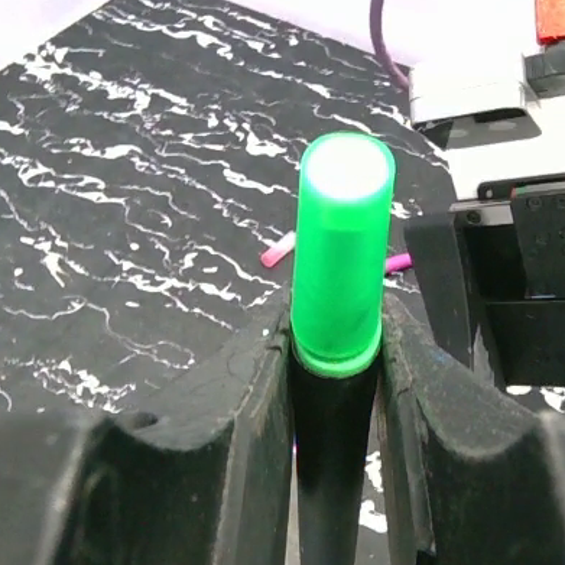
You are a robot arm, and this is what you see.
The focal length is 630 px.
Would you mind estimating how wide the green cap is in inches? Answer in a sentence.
That'd be about 0.6in.
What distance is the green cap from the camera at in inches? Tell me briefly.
3.8in, roughly.
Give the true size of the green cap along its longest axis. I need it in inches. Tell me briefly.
Approximately 1.7in.
